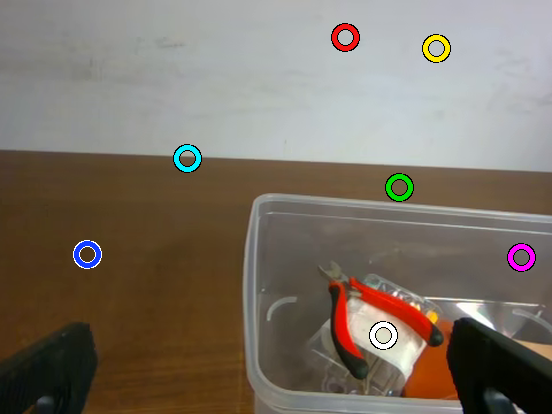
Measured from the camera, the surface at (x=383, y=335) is 273 mm away.
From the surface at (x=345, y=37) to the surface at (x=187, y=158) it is 309 mm.
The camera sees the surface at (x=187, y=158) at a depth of 611 mm.
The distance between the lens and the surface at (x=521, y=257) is 348 mm.
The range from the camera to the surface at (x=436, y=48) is 585 mm.
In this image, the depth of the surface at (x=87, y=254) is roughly 376 mm.
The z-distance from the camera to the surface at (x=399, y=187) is 599 mm.
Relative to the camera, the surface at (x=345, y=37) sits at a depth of 557 mm.
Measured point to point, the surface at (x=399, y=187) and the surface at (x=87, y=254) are 456 mm apart.
